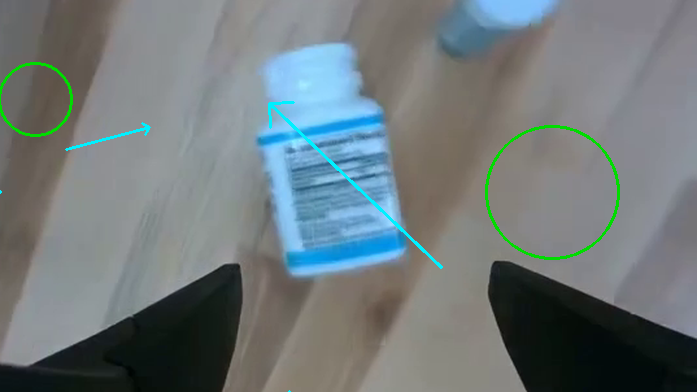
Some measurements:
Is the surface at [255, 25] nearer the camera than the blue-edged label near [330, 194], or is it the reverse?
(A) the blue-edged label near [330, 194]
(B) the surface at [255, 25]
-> A
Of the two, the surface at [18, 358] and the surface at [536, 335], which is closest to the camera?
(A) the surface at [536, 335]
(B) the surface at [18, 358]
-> A
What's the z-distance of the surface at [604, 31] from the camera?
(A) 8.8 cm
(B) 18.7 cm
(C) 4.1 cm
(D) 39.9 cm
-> B
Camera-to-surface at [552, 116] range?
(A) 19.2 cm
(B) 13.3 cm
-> A
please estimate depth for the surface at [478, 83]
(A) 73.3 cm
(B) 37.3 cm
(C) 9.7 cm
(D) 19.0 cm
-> D
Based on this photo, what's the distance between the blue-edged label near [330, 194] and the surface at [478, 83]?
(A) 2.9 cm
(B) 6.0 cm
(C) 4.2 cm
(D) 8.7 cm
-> D
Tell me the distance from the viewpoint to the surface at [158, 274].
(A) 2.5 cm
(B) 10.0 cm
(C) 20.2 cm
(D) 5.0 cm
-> C
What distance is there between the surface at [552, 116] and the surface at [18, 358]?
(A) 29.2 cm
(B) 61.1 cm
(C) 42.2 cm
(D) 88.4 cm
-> A
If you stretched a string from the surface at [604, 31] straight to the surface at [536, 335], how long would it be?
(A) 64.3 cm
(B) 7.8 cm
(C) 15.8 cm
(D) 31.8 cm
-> C
